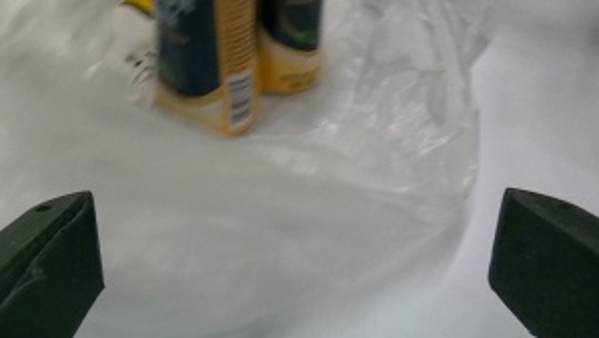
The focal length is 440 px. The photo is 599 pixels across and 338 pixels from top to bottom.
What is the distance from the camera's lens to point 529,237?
0.09 metres

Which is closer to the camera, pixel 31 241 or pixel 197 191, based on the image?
pixel 31 241

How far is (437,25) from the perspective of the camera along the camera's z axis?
0.36 m

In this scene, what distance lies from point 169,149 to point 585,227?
19.3 cm

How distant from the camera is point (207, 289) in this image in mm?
181

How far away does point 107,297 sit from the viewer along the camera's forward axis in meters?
0.17

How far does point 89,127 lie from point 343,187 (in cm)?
14.1

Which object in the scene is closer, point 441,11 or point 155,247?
point 155,247

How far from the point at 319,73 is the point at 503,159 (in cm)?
12.0

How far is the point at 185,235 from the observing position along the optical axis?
19.8 cm

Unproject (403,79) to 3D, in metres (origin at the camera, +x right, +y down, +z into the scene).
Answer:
(0.069, -0.061, 0.305)

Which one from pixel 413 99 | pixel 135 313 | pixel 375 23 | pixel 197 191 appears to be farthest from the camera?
pixel 375 23

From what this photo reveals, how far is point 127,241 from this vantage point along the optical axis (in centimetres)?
19.1

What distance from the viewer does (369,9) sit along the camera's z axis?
0.37 m

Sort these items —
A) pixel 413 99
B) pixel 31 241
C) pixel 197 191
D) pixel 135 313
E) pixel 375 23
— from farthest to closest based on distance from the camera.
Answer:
1. pixel 375 23
2. pixel 413 99
3. pixel 197 191
4. pixel 135 313
5. pixel 31 241

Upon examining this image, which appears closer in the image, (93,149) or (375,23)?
(93,149)

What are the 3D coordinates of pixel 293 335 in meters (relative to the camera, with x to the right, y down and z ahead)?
(-0.003, 0.066, 0.173)

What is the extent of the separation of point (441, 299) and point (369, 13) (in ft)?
0.81

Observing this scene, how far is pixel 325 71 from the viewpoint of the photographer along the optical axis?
0.30 metres

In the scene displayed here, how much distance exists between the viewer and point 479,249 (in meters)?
0.21

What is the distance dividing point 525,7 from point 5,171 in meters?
0.43

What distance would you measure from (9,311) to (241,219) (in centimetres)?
15.1

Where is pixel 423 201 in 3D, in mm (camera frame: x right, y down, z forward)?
(63, 17, 231)
